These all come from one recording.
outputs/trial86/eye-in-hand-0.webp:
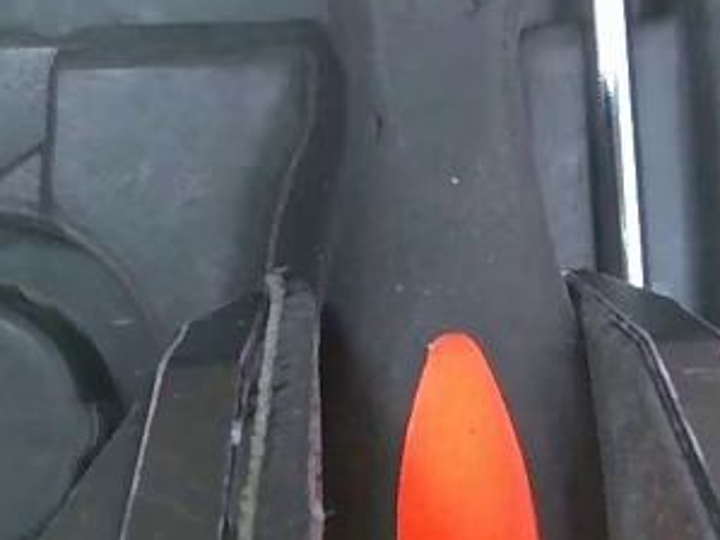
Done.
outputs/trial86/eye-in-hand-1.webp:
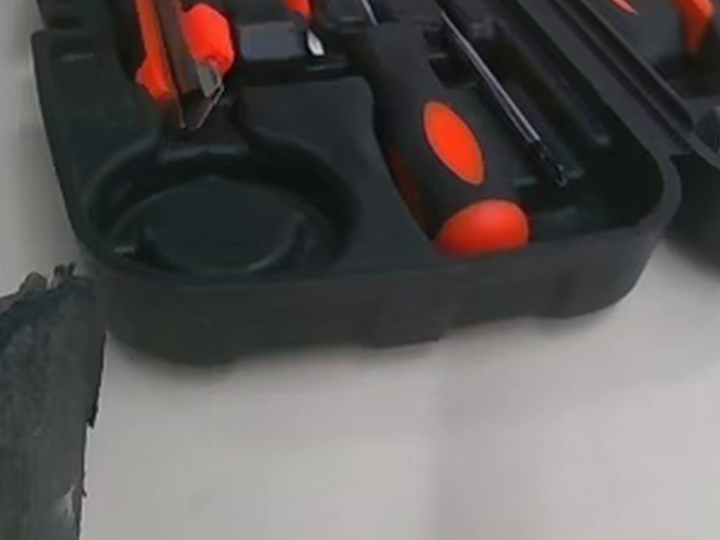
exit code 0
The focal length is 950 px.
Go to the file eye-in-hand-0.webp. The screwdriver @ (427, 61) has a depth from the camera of 8 cm.
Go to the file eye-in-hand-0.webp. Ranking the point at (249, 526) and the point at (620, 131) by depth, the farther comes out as the point at (620, 131).
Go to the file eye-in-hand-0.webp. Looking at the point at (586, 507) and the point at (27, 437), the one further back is the point at (27, 437).
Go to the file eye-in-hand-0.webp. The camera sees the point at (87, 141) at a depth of 12 cm.
